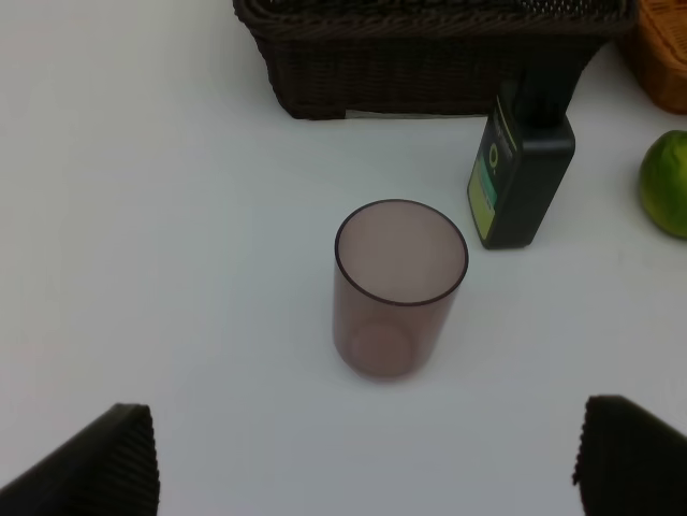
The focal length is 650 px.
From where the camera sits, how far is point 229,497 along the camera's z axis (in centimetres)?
35.3

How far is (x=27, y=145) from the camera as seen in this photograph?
51.5 centimetres

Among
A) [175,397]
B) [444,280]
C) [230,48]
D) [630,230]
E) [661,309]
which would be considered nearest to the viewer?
[444,280]

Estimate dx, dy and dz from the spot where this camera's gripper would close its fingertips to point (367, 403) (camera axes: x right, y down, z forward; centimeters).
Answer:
(0.8, 5.6, 26.9)

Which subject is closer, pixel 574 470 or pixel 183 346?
pixel 574 470

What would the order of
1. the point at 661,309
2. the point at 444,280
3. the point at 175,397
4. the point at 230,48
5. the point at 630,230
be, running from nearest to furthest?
1. the point at 444,280
2. the point at 175,397
3. the point at 661,309
4. the point at 630,230
5. the point at 230,48

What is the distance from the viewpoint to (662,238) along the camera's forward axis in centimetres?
49.7

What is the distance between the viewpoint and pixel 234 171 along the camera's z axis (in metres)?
0.513

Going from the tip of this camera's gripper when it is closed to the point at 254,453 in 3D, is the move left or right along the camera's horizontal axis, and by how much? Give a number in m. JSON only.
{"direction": "left", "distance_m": 0.056}

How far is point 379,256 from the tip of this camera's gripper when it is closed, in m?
0.264

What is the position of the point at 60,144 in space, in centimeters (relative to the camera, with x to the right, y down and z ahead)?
(-22.7, -9.1, 51.8)

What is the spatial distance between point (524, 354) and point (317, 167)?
21.8cm

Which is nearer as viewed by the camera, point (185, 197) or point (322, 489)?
point (322, 489)

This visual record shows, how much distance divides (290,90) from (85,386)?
275 millimetres

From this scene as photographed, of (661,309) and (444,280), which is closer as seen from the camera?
(444,280)

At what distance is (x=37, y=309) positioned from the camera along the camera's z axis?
421 millimetres

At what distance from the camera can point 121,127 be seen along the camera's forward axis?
536 millimetres

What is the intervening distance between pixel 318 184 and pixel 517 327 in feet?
0.614

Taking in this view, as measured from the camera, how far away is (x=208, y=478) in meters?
0.358

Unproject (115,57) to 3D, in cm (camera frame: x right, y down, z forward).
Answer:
(-21.2, -18.4, 59.6)

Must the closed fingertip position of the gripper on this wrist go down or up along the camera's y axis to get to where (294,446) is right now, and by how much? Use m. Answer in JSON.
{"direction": "down", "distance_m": 0.076}

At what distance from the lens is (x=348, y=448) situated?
37.4cm

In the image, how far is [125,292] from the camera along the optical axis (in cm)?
43.2

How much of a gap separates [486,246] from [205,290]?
7.93 inches

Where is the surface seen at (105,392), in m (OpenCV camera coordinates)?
(-0.143, 0.078, 0.386)

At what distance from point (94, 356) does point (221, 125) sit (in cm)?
23.1

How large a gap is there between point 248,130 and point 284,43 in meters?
0.093
